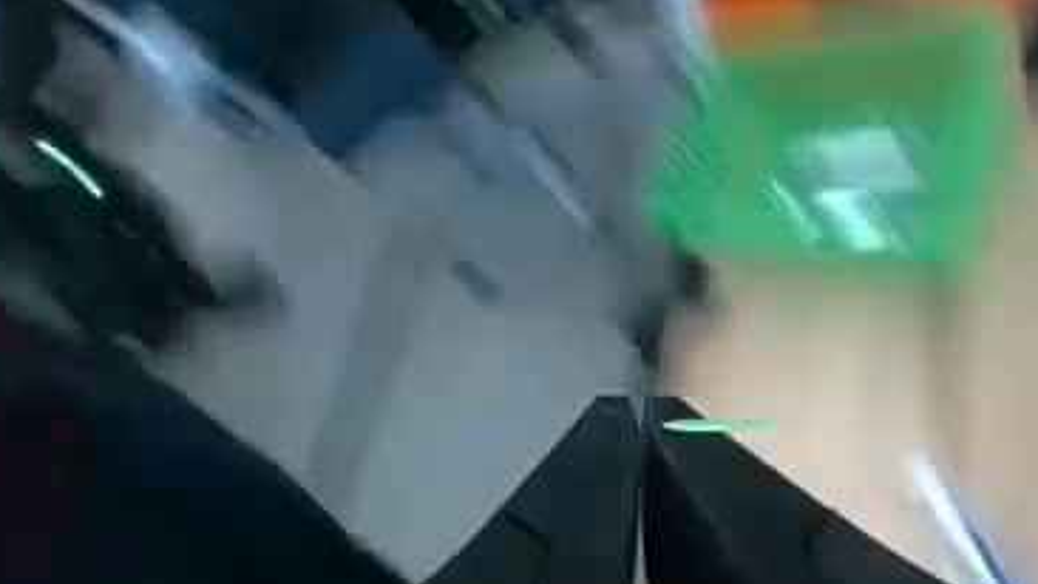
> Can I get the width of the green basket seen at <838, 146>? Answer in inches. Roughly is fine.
Somewhere near 6 inches.
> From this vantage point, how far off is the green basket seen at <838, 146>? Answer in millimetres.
It's about 462 millimetres away.
